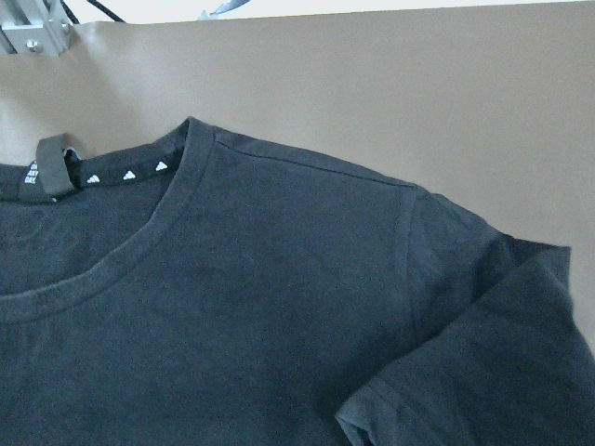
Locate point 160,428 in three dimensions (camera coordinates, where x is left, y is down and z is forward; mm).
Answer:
(65, 98, 202)

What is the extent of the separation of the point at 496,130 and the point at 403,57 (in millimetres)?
89

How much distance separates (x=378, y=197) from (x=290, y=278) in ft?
0.249

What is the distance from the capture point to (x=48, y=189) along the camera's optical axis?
0.248 metres

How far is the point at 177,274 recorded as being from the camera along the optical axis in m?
0.240

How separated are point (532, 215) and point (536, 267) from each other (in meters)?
0.058

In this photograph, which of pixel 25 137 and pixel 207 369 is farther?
pixel 25 137

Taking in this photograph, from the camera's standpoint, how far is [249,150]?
0.909 feet

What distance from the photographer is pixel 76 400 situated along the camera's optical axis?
0.208 metres

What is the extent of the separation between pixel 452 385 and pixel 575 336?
0.062 metres

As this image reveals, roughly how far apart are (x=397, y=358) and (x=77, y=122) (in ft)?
0.813

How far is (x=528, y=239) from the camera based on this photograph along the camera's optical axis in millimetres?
259

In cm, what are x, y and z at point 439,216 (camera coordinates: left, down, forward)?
(-8.5, -0.3, 26.1)

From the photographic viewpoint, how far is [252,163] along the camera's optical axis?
0.274m

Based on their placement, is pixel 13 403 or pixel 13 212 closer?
pixel 13 403

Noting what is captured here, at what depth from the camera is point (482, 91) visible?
1.023 ft

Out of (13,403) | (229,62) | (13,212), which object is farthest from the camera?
(229,62)

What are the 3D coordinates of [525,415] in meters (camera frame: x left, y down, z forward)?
(-0.103, 0.088, 0.195)

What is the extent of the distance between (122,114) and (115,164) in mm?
46

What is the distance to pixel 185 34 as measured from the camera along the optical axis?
32.0 centimetres

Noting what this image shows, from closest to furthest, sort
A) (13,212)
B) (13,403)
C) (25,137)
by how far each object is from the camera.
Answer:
(13,403) < (13,212) < (25,137)

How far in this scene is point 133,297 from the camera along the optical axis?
232mm

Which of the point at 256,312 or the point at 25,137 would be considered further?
the point at 25,137
